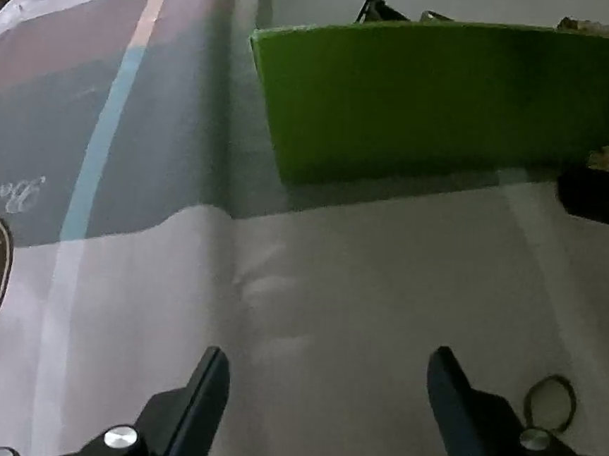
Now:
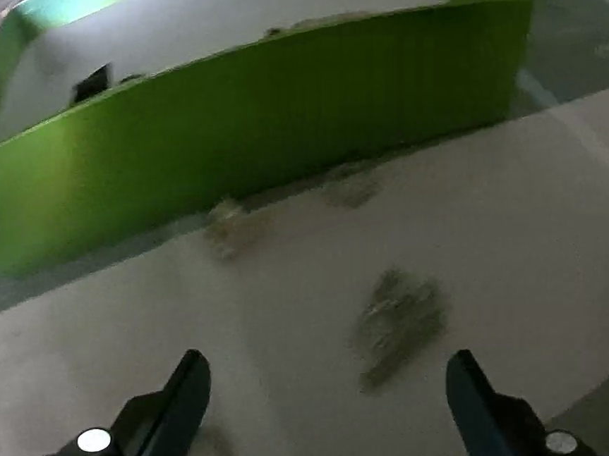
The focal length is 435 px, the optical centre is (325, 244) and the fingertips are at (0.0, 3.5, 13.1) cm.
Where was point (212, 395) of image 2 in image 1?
[561, 344]
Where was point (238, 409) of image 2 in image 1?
[580, 359]
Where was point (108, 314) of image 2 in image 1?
[428, 246]
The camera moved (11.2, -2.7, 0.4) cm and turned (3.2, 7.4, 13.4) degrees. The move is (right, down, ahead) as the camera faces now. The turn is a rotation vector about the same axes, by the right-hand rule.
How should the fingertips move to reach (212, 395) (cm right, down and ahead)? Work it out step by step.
Match in image 1: (561, 344)
Lens distortion: too large to triangulate
Estimated depth ≈ 14.1 cm
Right of the camera ≈ -3.9 cm
Down from the camera ≈ 5.2 cm
From the fingertips = (right, down, depth) - fingertips = (-3.9, 5.2, 14.1) - (0.0, 3.5, 13.1) = (-3.9, 1.7, 1.0) cm
If I closed now, would that point be between the fingertips? no
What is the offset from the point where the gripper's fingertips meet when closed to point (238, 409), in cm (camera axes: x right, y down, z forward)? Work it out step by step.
Match in image 1: (580, 359)
Lens distortion: too large to triangulate
Estimated depth ≈ 13.7 cm
Right of the camera ≈ -2.9 cm
Down from the camera ≈ 5.6 cm
From the fingertips = (right, down, depth) - fingertips = (-2.9, 5.6, 13.7) - (0.0, 3.5, 13.1) = (-2.9, 2.1, 0.6) cm
If I closed now, would that point be between the fingertips? no
